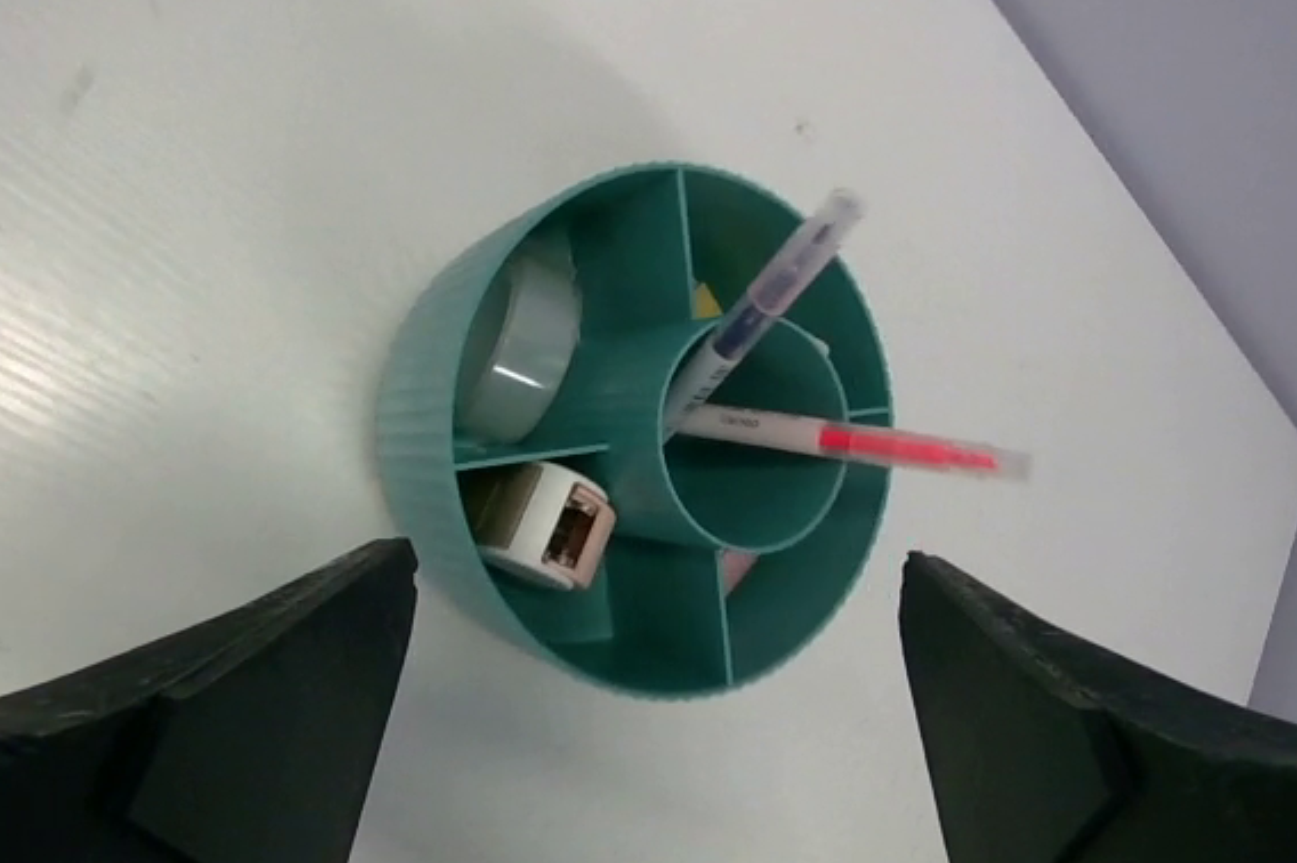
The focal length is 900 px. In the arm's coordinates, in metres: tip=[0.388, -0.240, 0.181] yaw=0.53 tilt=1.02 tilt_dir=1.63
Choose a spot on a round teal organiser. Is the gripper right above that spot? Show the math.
Round teal organiser: pixel (654, 628)
Spot straight below the gripper: (451, 533)
Error right in the picture ≈ 0.078 m
Error up in the picture ≈ -0.035 m
Picture right, in the arm's axes = (cos(yaw), sin(yaw)) = (cos(0.53), sin(0.53)) = (0.863, 0.506)
Picture up, in the arm's axes = (-sin(yaw), cos(yaw)) = (-0.506, 0.863)
Move = error right × picture right + error up × picture up = 0.078 × (0.863, 0.506) + (-0.035) × (-0.506, 0.863) = (0.085, 0.009) m
Goal = tip + move = (0.388, -0.240) + (0.085, 0.009) = (0.473, -0.231) m
Distance to move = √(0.085² + 0.009²) = 0.085 m
Lined up (within 0.02 m)? 0.085 ≥ 0.02, so no
